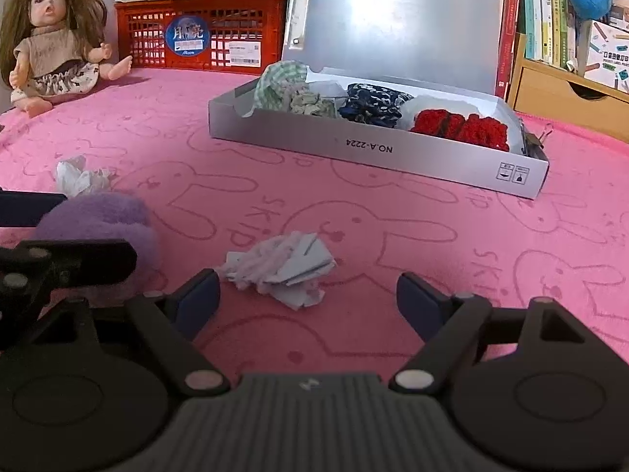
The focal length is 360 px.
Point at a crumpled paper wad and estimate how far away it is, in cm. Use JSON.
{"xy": [280, 265], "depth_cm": 16.5}
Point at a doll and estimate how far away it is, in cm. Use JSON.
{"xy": [53, 41], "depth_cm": 42.3}
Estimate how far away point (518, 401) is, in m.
0.045
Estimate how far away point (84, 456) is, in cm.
3.2
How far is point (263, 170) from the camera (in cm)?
28.0
